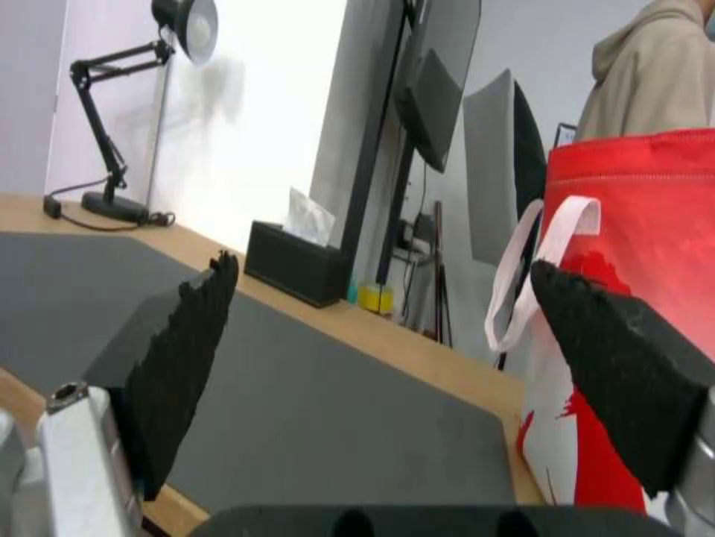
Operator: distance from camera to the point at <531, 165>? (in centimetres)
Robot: 169.9
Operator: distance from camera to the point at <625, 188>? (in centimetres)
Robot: 25.8
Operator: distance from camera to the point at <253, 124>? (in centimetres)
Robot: 100.3
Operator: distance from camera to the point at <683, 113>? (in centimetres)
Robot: 85.8
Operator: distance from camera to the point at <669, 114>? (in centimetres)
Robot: 87.1
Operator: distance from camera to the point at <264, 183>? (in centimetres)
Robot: 100.0
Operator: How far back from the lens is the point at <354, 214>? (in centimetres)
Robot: 108.0
